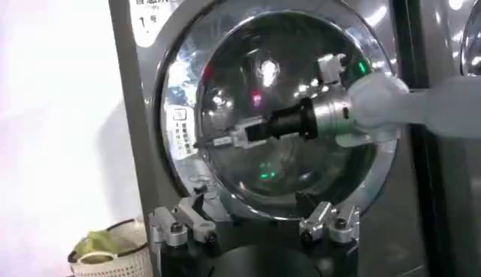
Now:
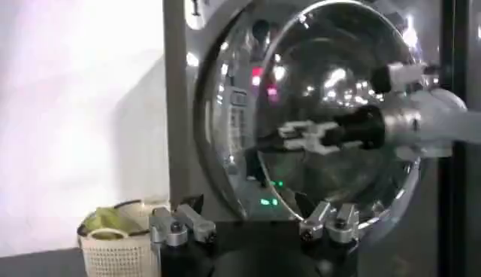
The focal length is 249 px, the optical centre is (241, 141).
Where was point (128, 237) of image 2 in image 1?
[118, 258]
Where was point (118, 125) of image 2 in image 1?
[104, 148]
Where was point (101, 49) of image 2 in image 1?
[79, 75]
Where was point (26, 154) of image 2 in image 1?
[15, 188]
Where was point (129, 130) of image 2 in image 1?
[115, 151]
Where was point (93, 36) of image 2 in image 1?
[69, 64]
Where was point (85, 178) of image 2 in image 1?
[77, 204]
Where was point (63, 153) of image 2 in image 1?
[52, 182]
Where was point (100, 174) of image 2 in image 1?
[91, 198]
